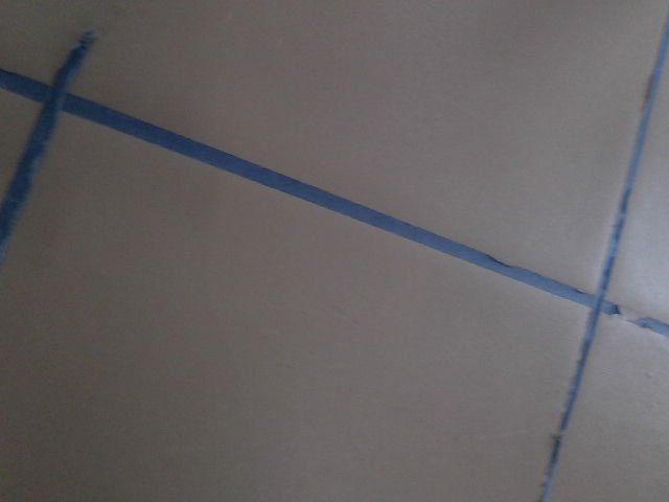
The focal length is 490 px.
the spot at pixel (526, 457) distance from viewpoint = 364 millimetres
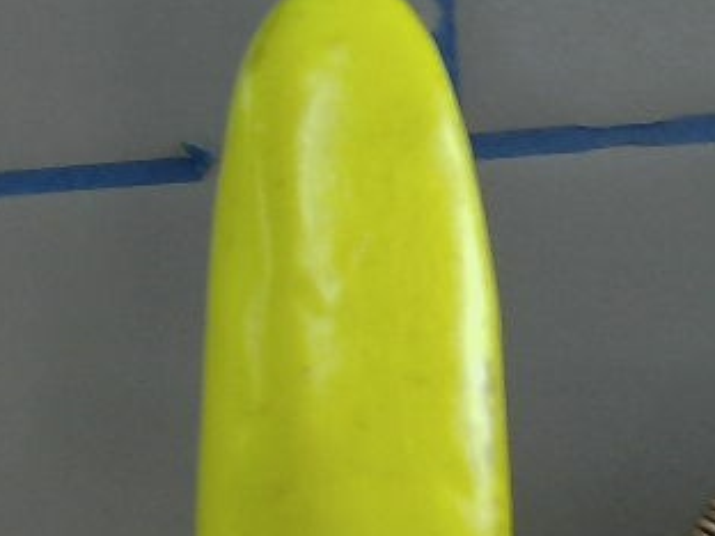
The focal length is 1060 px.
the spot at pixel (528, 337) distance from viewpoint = 367 millimetres
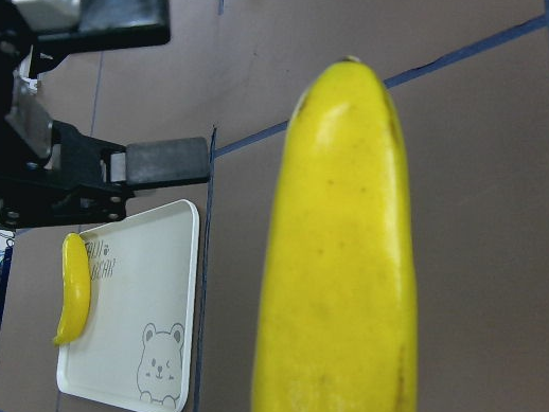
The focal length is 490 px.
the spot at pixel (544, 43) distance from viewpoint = 348 millimetres
